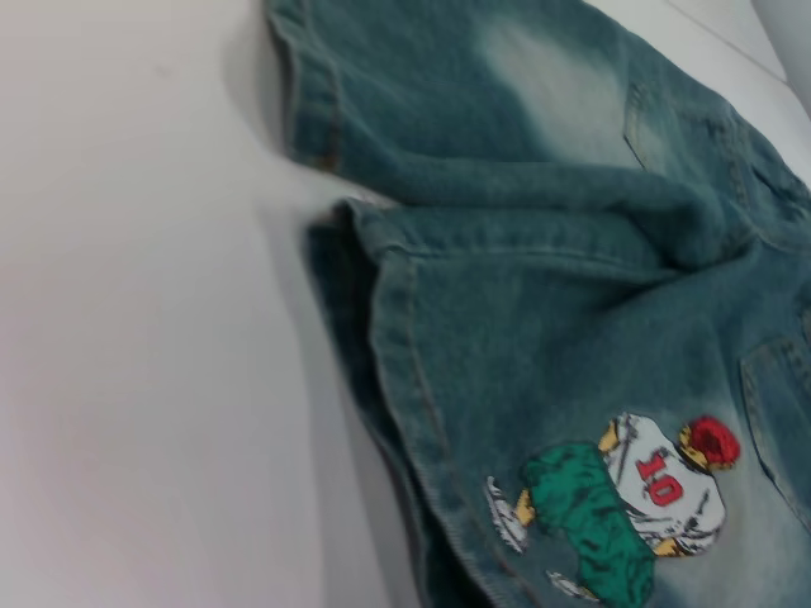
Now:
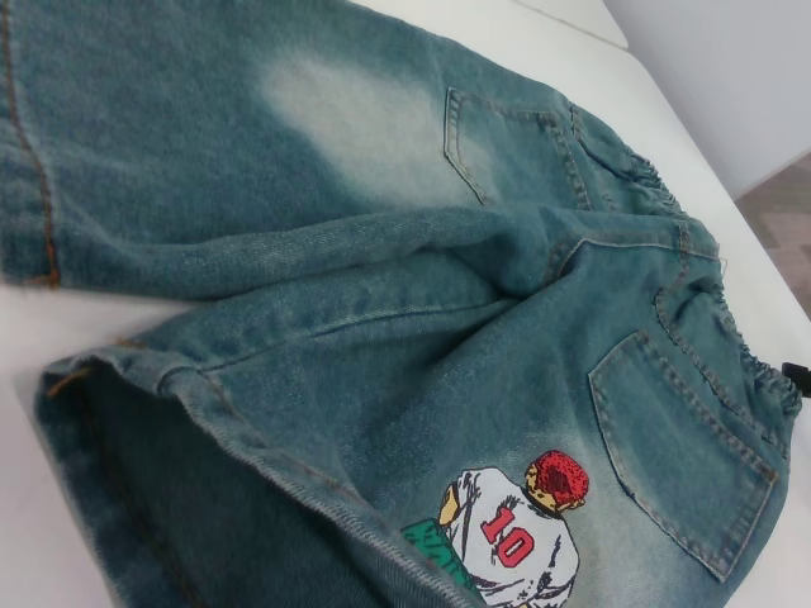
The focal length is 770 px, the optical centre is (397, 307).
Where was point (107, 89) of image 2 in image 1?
[368, 20]
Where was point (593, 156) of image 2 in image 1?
[754, 169]
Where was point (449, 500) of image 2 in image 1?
[609, 432]
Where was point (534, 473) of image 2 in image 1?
[687, 432]
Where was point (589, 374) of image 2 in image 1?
[741, 361]
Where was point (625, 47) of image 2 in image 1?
[784, 80]
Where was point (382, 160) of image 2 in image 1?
[573, 128]
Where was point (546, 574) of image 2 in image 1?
[693, 519]
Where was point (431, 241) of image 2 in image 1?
[623, 200]
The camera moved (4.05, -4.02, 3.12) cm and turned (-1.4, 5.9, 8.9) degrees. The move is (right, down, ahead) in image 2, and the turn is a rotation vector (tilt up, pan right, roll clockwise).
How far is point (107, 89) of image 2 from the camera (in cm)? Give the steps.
In image 1: (368, 20)
Lens distortion: small
Without the rotation = (368, 20) rotated by (1.4, -5.9, -8.9) degrees = (241, 9)
Disparity in x = 241 - 107 = 134 px
Pixels from centre = 241 - 397 = -156 px
Depth = (focal length * move right - pixels from centre * move ahead) / disparity = (770 * 4.05 - (-156) * 3.12) / 134 = (3118.5 - (-486.72)) / 134 = 3605.22 / 134 = 26.9 cm
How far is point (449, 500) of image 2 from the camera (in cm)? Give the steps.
In image 1: (609, 432)
Lens distortion: small
Without the rotation = (609, 432) rotated by (1.4, -5.9, -8.9) degrees = (540, 383)
Disparity in y = 383 - 500 = -117 px
Pixels from centre = 383 - 307 = 76 px
Depth = (focal length * move down - pixels from centre * move ahead) / disparity = (770 * (-4.02) - 76 * 3.12) / (-117) = (-3095.4 - 237.12) / (-117) = -3332.52 / (-117) = 28.5 cm
